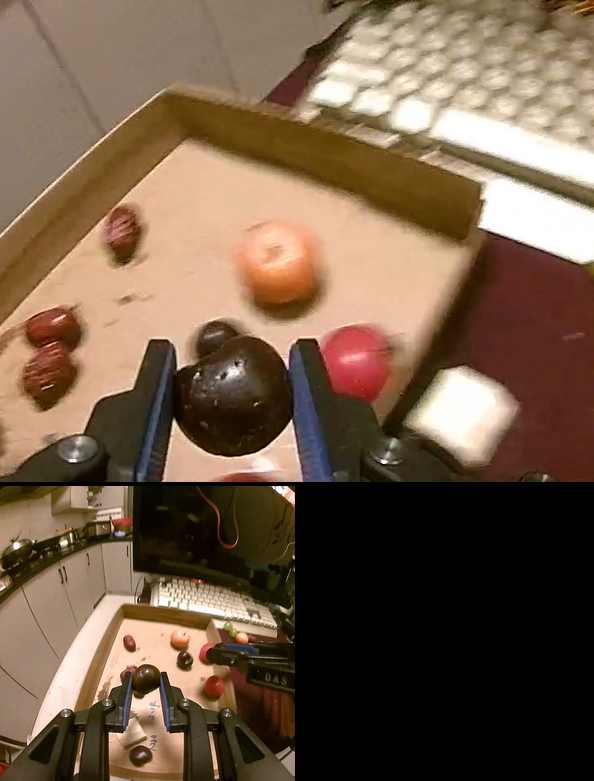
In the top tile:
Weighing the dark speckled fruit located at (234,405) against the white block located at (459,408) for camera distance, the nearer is the dark speckled fruit.
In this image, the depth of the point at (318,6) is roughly 1.432 m.
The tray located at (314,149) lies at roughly 0.254 m from the camera.
